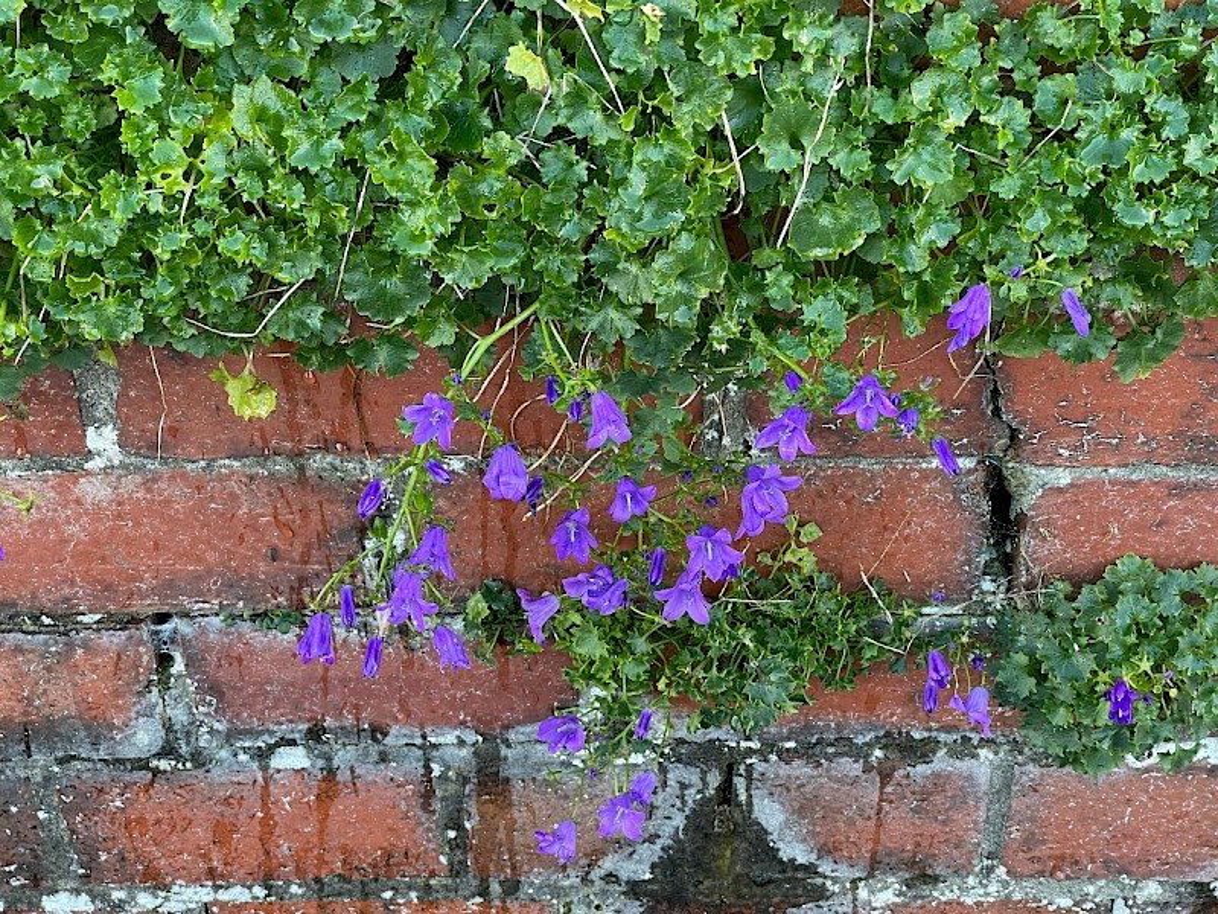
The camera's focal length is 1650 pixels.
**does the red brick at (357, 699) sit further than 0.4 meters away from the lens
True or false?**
true

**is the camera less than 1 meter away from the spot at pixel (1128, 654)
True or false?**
true

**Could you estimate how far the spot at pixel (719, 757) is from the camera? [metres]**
~0.917 meters

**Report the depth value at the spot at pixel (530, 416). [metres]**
~0.850 meters

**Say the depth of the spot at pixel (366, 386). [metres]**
~0.847 meters

